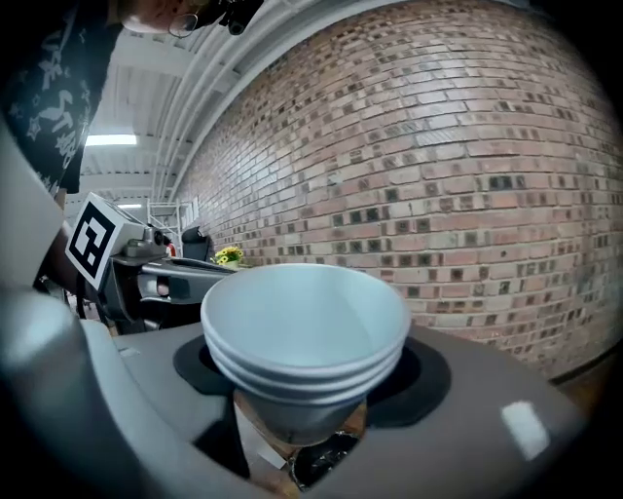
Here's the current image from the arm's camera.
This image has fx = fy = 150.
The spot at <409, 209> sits 0.43 m from the camera.
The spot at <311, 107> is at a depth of 0.57 m.
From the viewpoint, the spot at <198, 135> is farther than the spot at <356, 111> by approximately 1.06 m.
